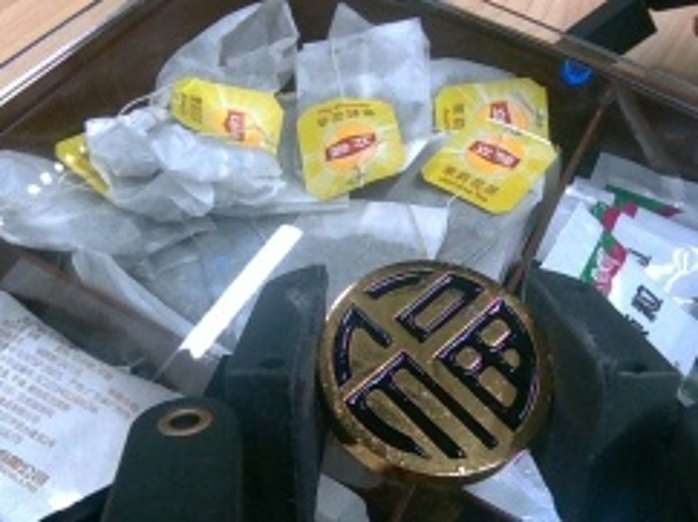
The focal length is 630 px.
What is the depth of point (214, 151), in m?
0.149
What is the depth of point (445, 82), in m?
0.189
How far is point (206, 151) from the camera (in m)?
0.148
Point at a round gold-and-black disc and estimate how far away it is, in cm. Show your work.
Pixel: (431, 364)
Edge pixels: (321, 372), (549, 372)
Apparent size = 549 - 321 = 228 px
Real size ~ 3.2 cm
Distance from the camera = focal length * real size / apparent size = 630 * 3.2 / 228 = 8.8 cm
